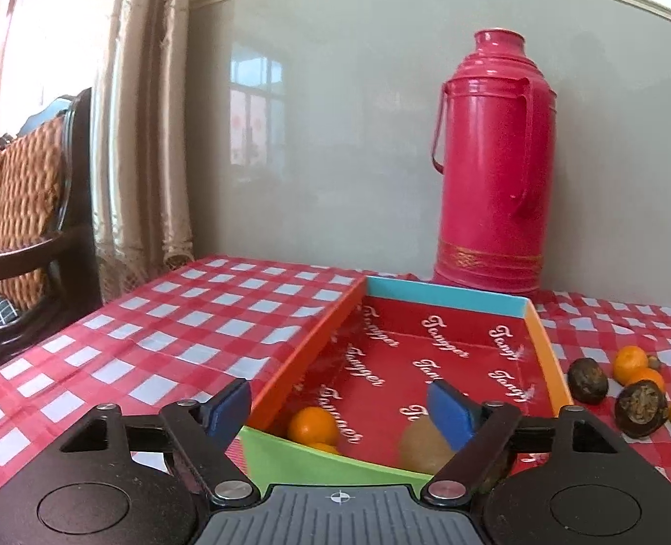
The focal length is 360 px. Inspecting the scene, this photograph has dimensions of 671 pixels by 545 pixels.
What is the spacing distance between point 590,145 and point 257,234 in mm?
587

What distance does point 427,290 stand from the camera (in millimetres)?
341

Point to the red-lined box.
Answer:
(453, 297)

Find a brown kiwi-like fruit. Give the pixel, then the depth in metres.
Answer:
[421,446], 0.163 metres

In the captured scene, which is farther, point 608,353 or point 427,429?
point 608,353

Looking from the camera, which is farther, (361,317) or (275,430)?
(361,317)

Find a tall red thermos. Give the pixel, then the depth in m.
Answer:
(492, 166), 0.360 m

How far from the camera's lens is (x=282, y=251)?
0.642 metres

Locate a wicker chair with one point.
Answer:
(5, 215)

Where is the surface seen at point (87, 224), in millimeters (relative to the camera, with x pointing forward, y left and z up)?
(623, 510, 107)

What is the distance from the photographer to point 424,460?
0.156 metres

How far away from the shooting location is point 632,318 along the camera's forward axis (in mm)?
386

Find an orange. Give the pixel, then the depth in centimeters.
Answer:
[314,426], 19.0 centimeters

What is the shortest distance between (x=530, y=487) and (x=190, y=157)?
73.6 cm

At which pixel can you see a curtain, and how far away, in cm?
(141,122), 54.9 cm

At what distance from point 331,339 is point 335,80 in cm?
44.9

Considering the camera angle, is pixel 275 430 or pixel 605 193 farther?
pixel 605 193

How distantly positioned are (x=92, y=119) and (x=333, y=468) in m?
0.706

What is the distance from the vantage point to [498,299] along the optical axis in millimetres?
315

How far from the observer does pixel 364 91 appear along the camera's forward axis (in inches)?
20.71

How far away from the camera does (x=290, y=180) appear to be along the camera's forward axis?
1.984ft

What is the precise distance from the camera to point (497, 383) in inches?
10.67

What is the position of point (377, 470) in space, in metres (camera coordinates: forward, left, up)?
(0.127, -0.016, -0.077)
